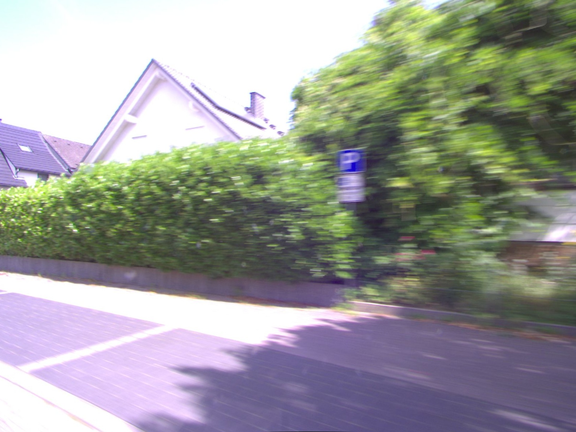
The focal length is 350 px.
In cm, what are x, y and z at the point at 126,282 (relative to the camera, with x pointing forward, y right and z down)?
(943, -420, 168)

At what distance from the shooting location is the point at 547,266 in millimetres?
6628

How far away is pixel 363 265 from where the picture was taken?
630cm

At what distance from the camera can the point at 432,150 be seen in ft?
17.9

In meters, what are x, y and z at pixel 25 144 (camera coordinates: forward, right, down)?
(31.07, -21.95, -5.76)

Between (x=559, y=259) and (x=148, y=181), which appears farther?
(x=148, y=181)

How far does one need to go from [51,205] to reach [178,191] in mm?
4980

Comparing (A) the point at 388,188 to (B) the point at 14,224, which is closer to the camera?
(A) the point at 388,188

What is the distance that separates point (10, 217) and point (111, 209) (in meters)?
5.45

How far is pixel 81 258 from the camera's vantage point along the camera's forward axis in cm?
1064

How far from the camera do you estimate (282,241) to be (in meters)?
6.42

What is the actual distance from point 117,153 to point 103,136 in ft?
3.07

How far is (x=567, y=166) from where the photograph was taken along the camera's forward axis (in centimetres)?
688

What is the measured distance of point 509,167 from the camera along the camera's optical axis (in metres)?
6.19

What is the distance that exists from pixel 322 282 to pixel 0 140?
111 feet

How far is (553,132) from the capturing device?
6.32 metres

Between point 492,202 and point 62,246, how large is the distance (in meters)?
11.0

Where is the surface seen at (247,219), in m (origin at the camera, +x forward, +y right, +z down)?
(6.69, -0.75, 0.07)

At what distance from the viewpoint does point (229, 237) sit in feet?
22.9

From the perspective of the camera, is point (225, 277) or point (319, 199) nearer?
point (319, 199)

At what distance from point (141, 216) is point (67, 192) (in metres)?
2.77

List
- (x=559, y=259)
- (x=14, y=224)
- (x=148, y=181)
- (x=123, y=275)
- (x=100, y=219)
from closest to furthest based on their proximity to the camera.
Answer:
(x=559, y=259) < (x=148, y=181) < (x=100, y=219) < (x=123, y=275) < (x=14, y=224)

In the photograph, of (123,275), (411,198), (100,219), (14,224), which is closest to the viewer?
(411,198)
